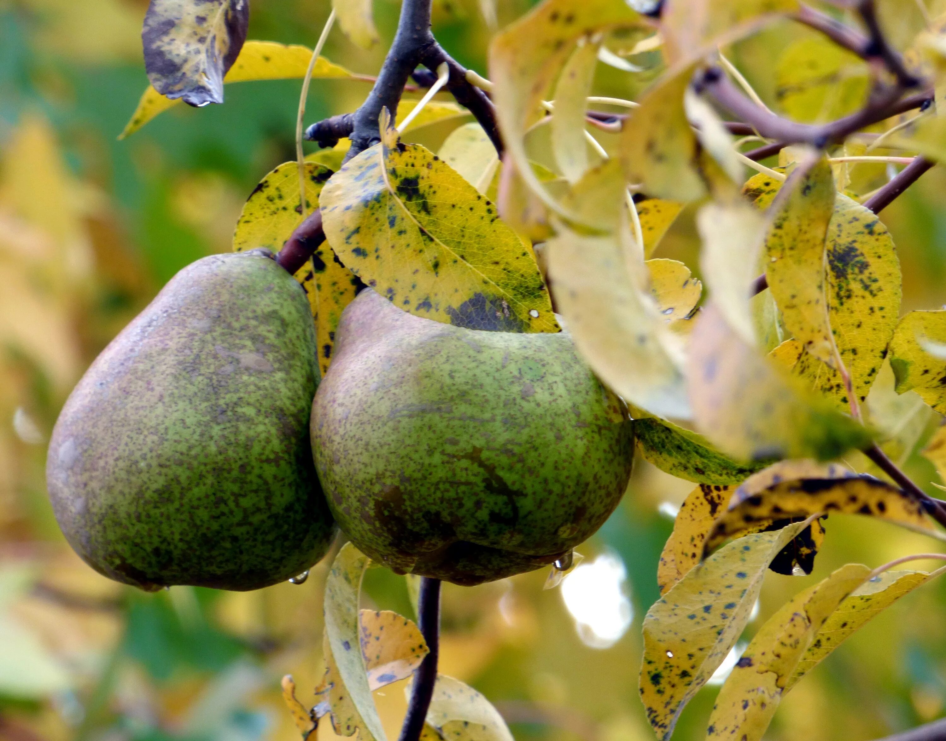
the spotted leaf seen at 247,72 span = 7.9 centimetres
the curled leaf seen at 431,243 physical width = 3.3 centimetres
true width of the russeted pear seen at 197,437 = 6.5 centimetres
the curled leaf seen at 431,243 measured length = 6.5 centimetres
